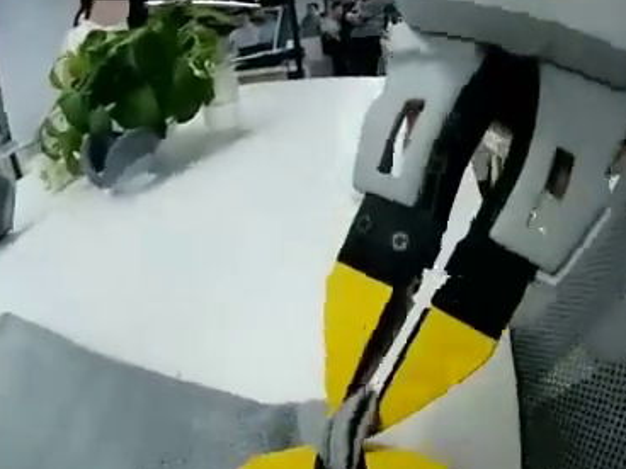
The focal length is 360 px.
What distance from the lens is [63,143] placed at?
1.688 feet

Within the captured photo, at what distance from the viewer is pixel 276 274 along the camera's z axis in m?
0.266

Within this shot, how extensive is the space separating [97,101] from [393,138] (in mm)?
579

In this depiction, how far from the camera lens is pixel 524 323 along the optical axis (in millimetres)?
191

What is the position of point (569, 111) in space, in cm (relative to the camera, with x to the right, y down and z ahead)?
(6.9, -3.8, 7.8)

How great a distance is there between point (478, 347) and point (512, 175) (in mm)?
47

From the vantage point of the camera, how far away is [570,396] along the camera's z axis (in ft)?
0.420

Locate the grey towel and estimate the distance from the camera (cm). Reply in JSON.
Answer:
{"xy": [79, 454], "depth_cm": 13.7}

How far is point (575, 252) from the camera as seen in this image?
0.075 metres

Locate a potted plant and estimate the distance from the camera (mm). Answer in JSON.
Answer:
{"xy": [135, 72], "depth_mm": 481}

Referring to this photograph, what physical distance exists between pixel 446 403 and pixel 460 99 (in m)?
0.142

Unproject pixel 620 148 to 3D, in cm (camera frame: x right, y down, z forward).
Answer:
(8.2, -2.7, 7.0)

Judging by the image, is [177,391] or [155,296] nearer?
[177,391]

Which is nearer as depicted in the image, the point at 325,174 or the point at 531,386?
the point at 531,386

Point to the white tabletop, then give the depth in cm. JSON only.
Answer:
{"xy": [213, 276], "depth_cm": 27.2}

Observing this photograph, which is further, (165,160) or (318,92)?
(318,92)

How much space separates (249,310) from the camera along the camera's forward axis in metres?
0.234

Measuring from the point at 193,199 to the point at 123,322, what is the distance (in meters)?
0.209

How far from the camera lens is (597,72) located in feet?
0.222

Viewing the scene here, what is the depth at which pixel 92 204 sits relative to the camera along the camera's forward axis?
46.3 centimetres
